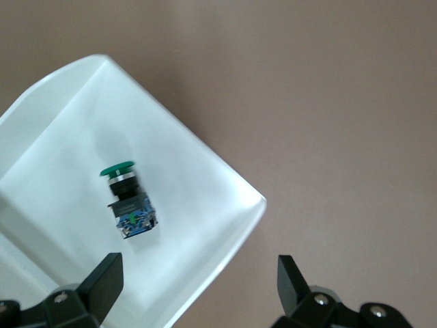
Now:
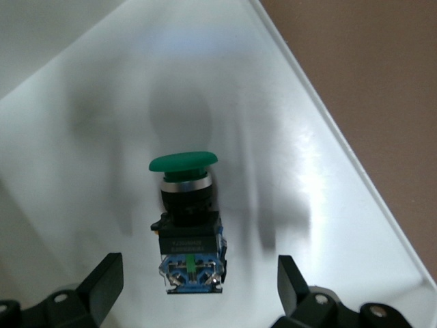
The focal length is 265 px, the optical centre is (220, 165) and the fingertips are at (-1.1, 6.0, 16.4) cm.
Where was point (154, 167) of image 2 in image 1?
[102, 173]
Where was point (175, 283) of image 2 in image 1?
[127, 232]
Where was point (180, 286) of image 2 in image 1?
[130, 233]
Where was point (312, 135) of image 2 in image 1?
[183, 142]
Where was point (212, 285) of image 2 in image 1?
[146, 227]
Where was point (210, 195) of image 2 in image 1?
[135, 180]
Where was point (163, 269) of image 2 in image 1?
[118, 226]
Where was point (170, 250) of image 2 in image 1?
[119, 214]
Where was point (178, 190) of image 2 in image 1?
[116, 181]
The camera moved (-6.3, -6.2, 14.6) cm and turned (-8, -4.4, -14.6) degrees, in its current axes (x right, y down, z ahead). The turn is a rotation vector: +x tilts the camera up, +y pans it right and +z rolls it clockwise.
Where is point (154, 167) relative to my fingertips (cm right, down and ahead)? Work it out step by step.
Match in image 1: (102, 173)
Lens distortion: small
Without the rotation = (102, 173) rotated by (8, 4.4, 14.6) degrees = (130, 110)
Shift in y = 110 - 167 = -57 px
Pixels from centre = 110 - 165 = -55 px
Depth = (focal length × move down - pixels from centre × move ahead) / shift = (265 × (-6.2) - (-55) × 14.6) / (-57) = (-1643 - (-803)) / (-57) = -840 / (-57) = 14.7 cm
Right of the camera = (x - centre x) × depth / focal length = (154 - 220) × 14.7 / 265 = -3.7 cm
Down from the camera = (y - centre y) × depth / focal length = (167 - 165) × 14.7 / 265 = 0.1 cm
From the fingertips = (right, down, depth) - fingertips = (-3.7, 0.1, 14.7) - (-1.1, 6.0, 16.4) = (-2.6, -5.9, -1.7) cm
Between the fingers? no
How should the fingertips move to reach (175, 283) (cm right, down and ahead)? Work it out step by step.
Match in image 1: (127, 232)
Lens distortion: small
Without the rotation = (127, 232) rotated by (8, 4.4, 14.6) degrees = (142, 171)
Shift in y = 171 - 283 = -112 px
Pixels from centre = 171 - 165 = 6 px
Depth = (focal length × move down - pixels from centre × move ahead) / shift = (265 × (-6.2) - 6 × 14.6) / (-112) = (-1643 - 87.6) / (-112) = -1730.6 / (-112) = 15.5 cm
Right of the camera = (x - centre x) × depth / focal length = (175 - 220) × 15.5 / 265 = -2.6 cm
Down from the camera = (y - centre y) × depth / focal length = (283 - 165) × 15.5 / 265 = 6.9 cm
From the fingertips = (right, down, depth) - fingertips = (-2.6, 6.9, 15.5) - (-1.1, 6.0, 16.4) = (-1.5, 0.9, -0.9) cm
Between the fingers? yes
